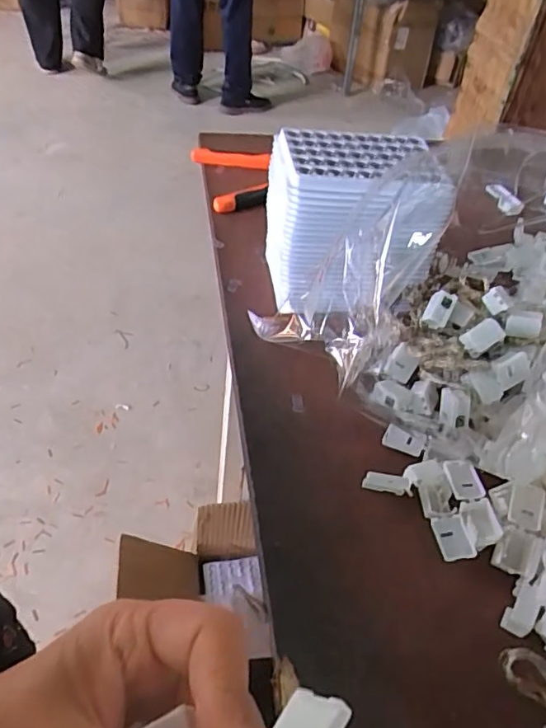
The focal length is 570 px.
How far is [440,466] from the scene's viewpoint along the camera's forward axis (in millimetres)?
377

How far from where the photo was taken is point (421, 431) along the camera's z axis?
16.03 inches

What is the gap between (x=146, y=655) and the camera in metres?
0.188

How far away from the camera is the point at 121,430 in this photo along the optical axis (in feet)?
4.164

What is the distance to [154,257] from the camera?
180.7 centimetres

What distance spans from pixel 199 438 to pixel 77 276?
2.299 ft

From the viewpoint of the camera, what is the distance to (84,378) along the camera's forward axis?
135.1 centimetres

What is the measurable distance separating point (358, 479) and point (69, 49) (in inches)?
107.39

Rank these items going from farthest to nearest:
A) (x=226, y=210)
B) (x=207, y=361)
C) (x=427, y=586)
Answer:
(x=207, y=361) > (x=226, y=210) > (x=427, y=586)

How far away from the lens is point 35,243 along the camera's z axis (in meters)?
1.754

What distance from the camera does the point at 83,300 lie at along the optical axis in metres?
1.591

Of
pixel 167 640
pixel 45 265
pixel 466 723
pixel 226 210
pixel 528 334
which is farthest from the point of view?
pixel 45 265

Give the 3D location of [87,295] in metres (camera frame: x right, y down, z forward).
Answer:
(-0.521, -0.193, 1.604)

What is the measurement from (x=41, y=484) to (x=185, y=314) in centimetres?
63.9

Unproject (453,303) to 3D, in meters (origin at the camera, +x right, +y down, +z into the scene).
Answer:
(0.135, -0.045, 0.428)

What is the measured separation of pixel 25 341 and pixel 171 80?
164.1cm

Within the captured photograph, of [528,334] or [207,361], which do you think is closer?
[528,334]

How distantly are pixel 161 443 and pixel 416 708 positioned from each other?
3.348ft

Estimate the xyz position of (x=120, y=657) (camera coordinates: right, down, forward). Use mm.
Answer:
(-50, 96, 188)

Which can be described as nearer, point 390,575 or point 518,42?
point 390,575

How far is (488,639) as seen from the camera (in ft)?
1.028

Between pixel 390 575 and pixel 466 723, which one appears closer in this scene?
pixel 466 723

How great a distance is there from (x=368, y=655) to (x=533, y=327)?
269mm
